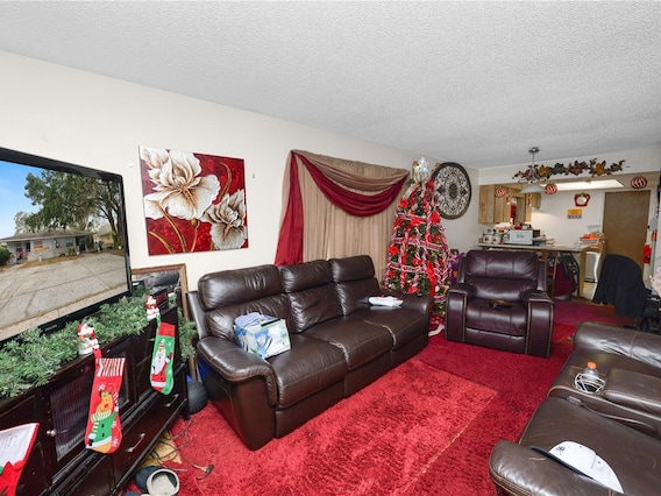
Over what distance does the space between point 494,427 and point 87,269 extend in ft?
8.76

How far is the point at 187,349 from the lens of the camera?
220 cm

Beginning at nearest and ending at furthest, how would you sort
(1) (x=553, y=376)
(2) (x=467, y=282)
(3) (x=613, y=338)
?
(3) (x=613, y=338)
(1) (x=553, y=376)
(2) (x=467, y=282)

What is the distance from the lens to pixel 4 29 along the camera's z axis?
5.25ft

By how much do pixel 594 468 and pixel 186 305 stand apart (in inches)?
102

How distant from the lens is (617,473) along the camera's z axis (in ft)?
3.50

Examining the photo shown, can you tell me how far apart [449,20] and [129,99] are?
219cm

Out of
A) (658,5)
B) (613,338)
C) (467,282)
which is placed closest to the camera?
(658,5)

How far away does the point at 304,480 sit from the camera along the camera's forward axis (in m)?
1.65

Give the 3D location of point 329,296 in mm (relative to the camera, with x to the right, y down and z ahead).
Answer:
(5, 497, 3079)

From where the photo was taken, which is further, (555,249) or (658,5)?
(555,249)

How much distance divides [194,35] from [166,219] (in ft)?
4.44

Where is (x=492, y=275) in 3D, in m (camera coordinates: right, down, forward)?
(2.05, 0.34, 3.64)

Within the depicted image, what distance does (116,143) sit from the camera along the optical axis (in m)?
2.21

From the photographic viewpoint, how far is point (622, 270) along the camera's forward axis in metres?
3.18

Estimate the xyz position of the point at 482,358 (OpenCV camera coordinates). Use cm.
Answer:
(155, 112, 296)

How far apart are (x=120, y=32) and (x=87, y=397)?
1.81 metres

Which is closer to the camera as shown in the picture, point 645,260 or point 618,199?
point 645,260

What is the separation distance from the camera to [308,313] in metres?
2.83

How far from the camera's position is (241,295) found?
2.55 m

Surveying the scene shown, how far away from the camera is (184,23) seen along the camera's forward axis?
1529mm

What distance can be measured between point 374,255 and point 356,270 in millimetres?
779

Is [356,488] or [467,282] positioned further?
[467,282]
